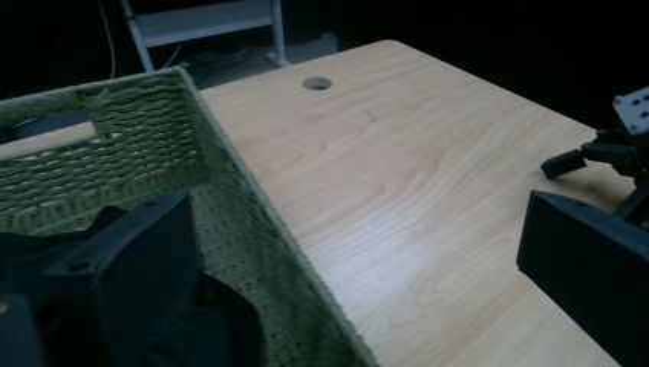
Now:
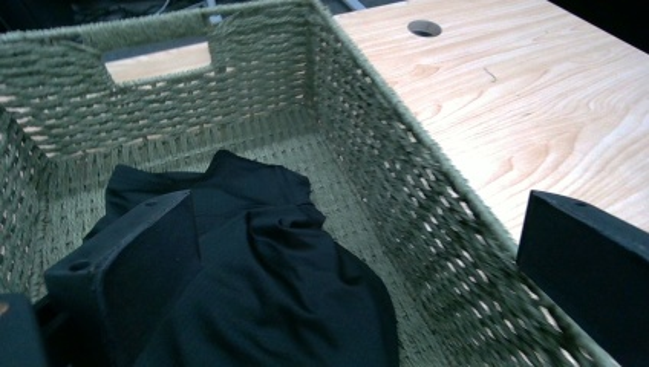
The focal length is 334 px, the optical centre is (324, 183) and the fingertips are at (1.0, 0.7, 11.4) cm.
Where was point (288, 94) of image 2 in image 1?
[180, 151]
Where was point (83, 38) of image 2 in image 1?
out of view
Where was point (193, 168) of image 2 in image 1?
[84, 228]
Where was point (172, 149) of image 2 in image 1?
[66, 213]
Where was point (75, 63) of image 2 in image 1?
out of view
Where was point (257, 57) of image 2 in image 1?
[141, 122]
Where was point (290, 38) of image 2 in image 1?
[168, 104]
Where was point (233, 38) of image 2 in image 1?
[112, 108]
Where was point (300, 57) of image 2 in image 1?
[183, 118]
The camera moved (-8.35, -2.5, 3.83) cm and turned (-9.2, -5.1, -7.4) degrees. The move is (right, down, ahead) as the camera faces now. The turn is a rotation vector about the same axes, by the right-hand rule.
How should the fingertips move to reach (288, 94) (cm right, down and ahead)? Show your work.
Same point in image 1: (180, 151)
Lens distortion: small
Corrected for the turn = (180, 151) rotated by (9.2, 5.1, 7.4) degrees = (219, 81)
Parallax in x = 219 - 288 = -69 px
Pixels from centre = 219 - 324 = -105 px
Depth = (focal length * move right - pixels from centre * move ahead) / parallax = (334 * (-8.35) - (-105) * 3.83) / (-69) = (-2788.9 - (-402.15)) / (-69) = -2386.75 / (-69) = 34.6 cm
Right of the camera ~ -3.8 cm
Down from the camera ~ -9.4 cm
Offset = (right, down, depth) - fingertips = (-3.8, -9.4, 34.6) - (1.0, 0.7, 11.4) = (-4.8, -10.1, 23.2) cm
Would closing now pinch that exact spot? no
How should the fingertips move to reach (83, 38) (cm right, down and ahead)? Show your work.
Same point in image 1: out of view, so can't triangulate
Estimated depth ~ 22.8 cm
Right of the camera ~ -16.7 cm
Down from the camera ~ -10.0 cm
Offset = (right, down, depth) - fingertips = (-16.7, -10.0, 22.8) - (1.0, 0.7, 11.4) = (-17.7, -10.7, 11.4) cm
Would closing now pinch that exact spot? no
